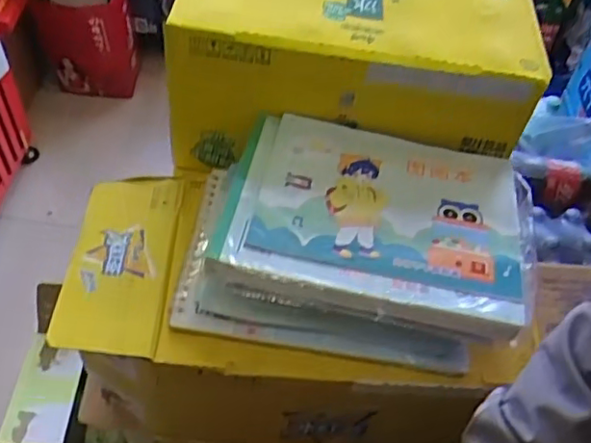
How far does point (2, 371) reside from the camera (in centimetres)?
153.3

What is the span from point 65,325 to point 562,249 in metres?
0.710

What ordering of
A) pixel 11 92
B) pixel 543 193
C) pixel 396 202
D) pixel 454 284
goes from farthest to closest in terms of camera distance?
pixel 11 92 → pixel 543 193 → pixel 396 202 → pixel 454 284

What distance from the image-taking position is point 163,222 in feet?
2.256

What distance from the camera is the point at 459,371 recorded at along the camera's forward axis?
0.597 metres

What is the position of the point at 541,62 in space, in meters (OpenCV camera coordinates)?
(0.254, -0.165, 0.639)

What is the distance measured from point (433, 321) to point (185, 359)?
9.26 inches

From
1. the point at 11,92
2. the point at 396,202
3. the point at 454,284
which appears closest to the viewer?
the point at 454,284

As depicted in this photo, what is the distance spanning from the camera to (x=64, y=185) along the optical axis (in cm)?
174.1

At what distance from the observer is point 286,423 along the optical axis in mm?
689

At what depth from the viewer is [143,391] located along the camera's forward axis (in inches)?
25.62

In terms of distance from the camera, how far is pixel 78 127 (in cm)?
193.9

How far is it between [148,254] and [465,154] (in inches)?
14.28

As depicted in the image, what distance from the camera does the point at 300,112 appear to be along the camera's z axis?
0.683m

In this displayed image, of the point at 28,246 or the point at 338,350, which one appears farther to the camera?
the point at 28,246

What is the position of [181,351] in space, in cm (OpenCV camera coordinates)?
(-10.9, 12.4, 58.8)

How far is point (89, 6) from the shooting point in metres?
1.642

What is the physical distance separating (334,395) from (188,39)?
0.390 meters

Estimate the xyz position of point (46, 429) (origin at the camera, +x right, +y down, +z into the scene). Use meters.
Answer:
(-0.360, 0.300, 0.894)

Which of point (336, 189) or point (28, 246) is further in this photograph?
point (28, 246)

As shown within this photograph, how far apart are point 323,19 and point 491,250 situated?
296 millimetres

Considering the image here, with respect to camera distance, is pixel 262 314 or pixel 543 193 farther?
pixel 543 193
